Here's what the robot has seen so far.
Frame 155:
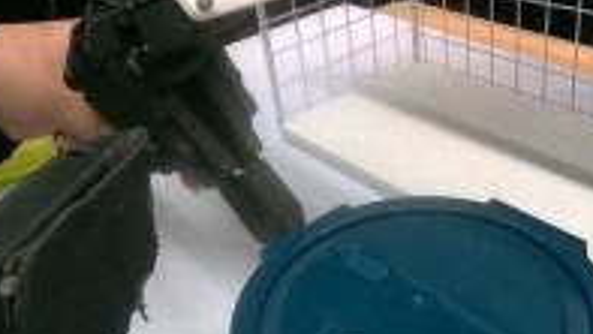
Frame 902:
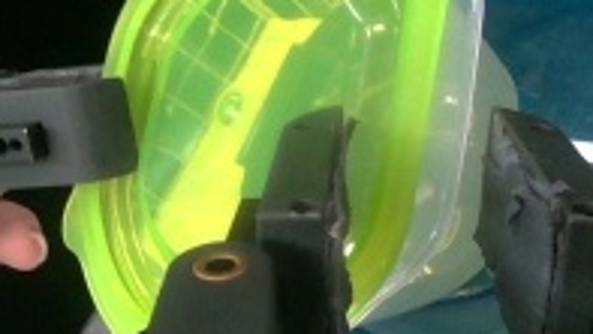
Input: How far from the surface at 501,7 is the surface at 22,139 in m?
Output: 0.142 metres
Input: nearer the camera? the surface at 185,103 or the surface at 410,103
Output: The surface at 410,103
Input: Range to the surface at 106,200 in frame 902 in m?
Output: 0.191 metres
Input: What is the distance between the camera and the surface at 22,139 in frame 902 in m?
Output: 0.166 metres
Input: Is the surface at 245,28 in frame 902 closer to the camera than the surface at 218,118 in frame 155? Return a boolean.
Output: True
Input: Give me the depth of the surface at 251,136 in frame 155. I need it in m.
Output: 0.327 metres
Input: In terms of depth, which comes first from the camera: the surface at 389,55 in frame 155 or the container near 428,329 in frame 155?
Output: The container near 428,329 in frame 155
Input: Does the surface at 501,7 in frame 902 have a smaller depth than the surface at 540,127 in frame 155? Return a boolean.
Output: True
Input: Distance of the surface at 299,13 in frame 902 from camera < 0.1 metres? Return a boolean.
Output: False
